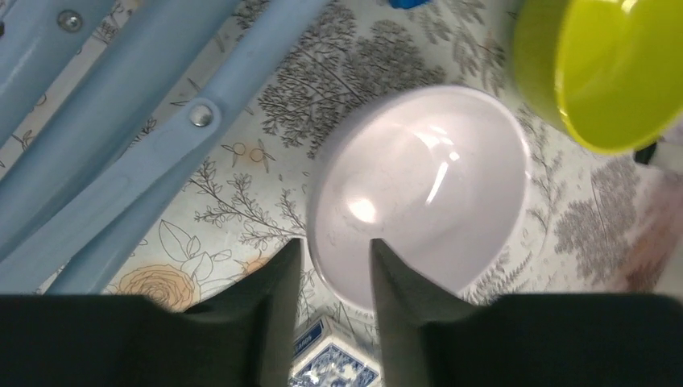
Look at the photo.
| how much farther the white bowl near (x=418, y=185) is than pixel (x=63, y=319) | 161mm. |
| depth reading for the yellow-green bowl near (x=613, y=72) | 206mm. |
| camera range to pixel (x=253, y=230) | 186mm. |
